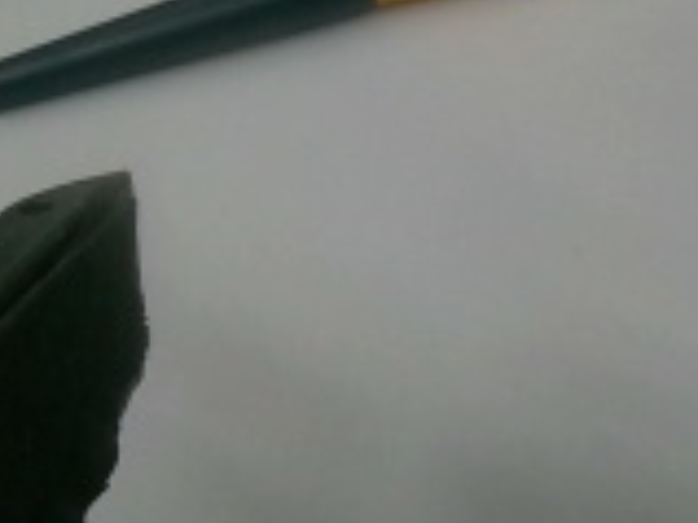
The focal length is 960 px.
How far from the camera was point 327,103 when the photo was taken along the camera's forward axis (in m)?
0.212

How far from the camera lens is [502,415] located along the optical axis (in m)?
0.169

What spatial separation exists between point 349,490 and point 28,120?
4.30 inches

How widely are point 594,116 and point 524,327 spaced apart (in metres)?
0.058

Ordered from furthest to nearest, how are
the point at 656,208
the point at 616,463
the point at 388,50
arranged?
the point at 388,50 > the point at 656,208 > the point at 616,463

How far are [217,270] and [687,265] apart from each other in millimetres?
92

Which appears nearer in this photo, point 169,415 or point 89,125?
point 169,415

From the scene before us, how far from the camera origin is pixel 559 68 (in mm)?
218

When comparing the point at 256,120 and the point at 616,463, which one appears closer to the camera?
the point at 616,463

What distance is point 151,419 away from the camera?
0.169 metres

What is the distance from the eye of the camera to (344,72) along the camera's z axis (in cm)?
21.8

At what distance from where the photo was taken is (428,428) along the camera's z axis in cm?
16.8

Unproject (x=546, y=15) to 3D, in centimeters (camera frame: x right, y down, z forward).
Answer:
(4.9, -6.0, 22.8)

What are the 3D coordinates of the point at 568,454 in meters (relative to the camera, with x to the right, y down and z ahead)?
(0.038, 0.033, 0.164)

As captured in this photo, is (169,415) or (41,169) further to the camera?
(41,169)

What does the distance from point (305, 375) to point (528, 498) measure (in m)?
0.044

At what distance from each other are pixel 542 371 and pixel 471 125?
61 millimetres

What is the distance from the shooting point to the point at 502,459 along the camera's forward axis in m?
0.164

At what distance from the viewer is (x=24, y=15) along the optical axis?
0.230 m

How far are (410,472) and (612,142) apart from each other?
88 mm

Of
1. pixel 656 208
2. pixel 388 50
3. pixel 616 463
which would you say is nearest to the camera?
pixel 616 463

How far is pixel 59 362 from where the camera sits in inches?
3.18

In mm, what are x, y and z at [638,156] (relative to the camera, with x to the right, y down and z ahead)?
(63, -23, 202)
